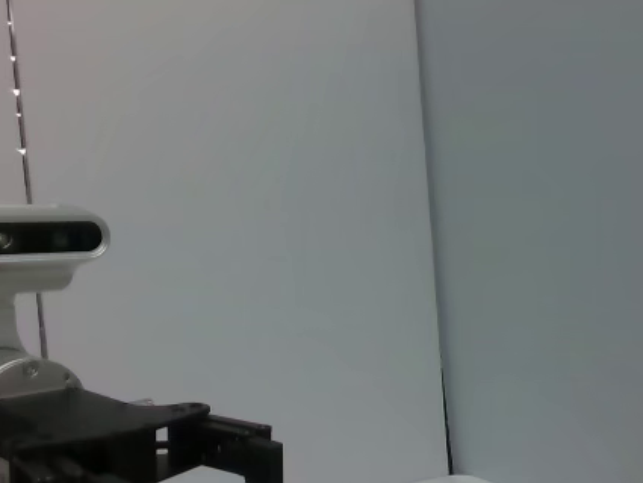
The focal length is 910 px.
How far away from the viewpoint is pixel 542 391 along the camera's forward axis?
0.849 m

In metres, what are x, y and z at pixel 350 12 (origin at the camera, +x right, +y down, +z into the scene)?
(0.031, -0.241, 0.979)

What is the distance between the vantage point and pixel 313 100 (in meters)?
0.953

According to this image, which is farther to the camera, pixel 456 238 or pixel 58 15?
pixel 456 238

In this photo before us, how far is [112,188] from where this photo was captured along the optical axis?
2.827 ft

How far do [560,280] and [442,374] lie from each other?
236 mm

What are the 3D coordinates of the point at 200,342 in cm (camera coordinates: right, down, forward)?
(-11.6, 9.8, 88.7)

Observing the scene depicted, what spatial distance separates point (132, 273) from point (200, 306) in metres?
0.071

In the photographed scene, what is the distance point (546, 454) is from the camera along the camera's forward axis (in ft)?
2.784

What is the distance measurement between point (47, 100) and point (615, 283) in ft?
1.710

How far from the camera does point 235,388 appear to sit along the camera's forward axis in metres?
0.900

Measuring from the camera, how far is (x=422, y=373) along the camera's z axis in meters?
0.991

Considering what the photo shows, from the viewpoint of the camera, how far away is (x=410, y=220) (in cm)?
99.6

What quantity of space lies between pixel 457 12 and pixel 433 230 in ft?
0.763

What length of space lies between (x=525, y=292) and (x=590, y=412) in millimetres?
133

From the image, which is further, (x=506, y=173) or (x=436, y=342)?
(x=436, y=342)

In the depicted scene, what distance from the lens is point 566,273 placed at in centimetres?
80.5

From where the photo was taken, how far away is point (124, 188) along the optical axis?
0.866 metres

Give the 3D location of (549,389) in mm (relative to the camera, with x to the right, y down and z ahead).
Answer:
(212, 138, 837)

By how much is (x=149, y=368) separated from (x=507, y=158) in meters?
0.393
